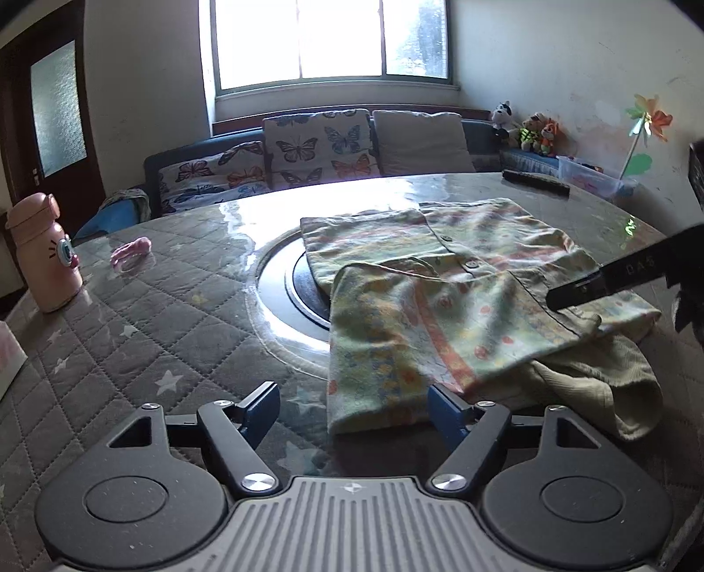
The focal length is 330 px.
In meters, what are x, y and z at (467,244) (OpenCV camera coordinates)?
(0.131, -0.077, 0.369)

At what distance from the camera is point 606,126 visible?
3.988 feet

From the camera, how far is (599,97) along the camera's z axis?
117.8cm

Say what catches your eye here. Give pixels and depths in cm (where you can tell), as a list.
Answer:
- round inset (281,281): 32.2 cm
- pink bottle (42,255)
- quilted grey cover (110,334): 25.4 cm
- dark remote (534,180): 61.4 cm
- pink clip (131,251): 37.6 cm

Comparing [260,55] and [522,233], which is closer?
[522,233]

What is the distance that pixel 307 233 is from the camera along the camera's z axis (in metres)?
0.390

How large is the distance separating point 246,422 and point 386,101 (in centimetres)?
282.1

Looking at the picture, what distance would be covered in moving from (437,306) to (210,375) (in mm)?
174

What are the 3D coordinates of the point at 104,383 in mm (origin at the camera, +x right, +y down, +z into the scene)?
(-205, 60, 204)

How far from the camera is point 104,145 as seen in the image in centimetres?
136.4

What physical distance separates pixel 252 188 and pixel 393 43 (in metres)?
1.984

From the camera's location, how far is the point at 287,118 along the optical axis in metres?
1.539

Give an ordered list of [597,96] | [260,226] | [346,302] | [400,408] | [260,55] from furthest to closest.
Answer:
[260,55] → [597,96] → [260,226] → [346,302] → [400,408]

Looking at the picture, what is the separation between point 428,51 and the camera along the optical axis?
223.1 centimetres

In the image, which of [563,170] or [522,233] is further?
[563,170]

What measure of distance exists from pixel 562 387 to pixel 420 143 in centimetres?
190.6

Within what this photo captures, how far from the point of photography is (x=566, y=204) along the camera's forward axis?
0.520 metres

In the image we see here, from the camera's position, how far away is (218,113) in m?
1.974
